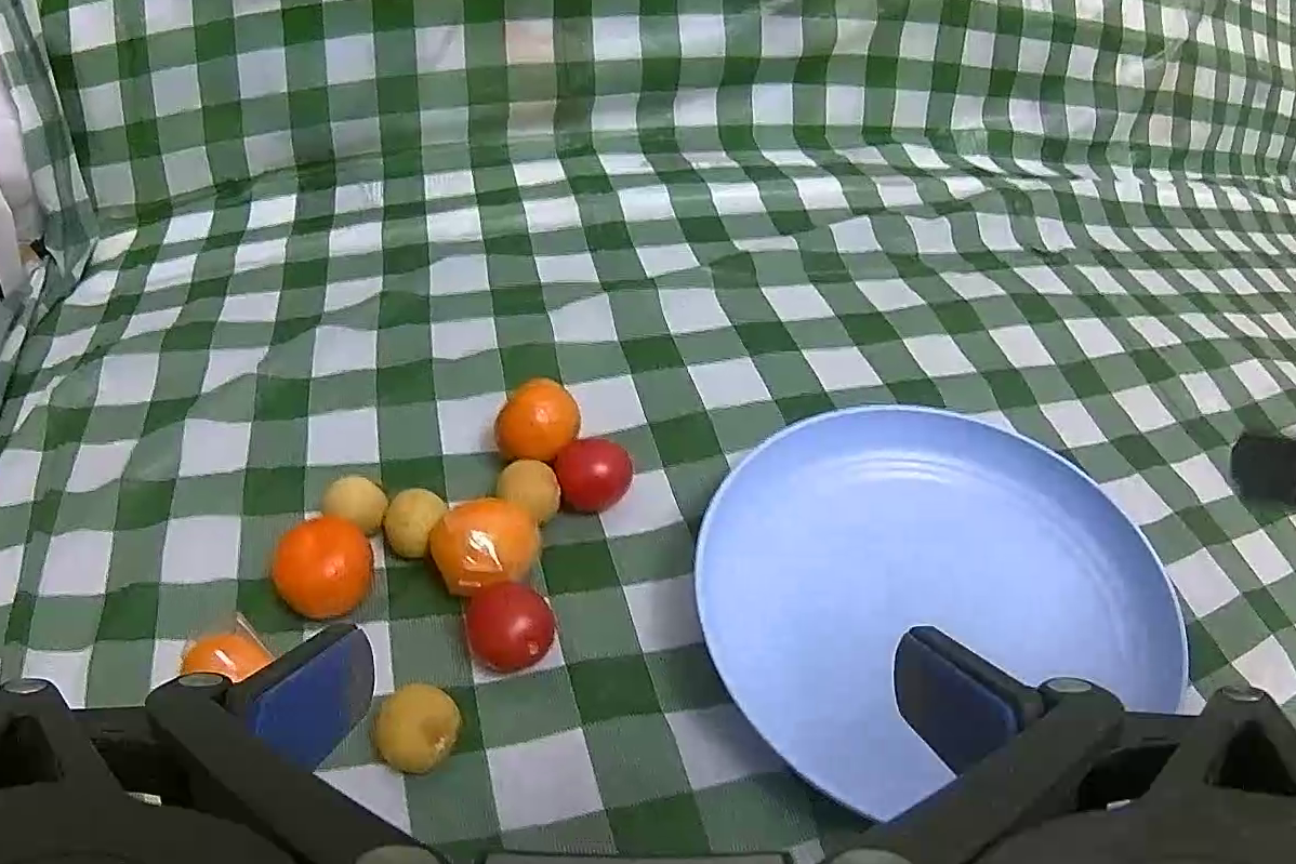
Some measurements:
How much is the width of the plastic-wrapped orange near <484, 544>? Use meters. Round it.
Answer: It measures about 0.04 meters.
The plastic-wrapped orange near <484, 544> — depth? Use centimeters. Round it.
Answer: I'd say 29 centimeters.
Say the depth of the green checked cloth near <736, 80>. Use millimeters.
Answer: Its depth is about 556 millimeters.
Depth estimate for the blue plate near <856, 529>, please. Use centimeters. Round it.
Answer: Depth: 32 centimeters.
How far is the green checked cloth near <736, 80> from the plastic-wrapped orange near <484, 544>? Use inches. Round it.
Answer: It comes to 17 inches.
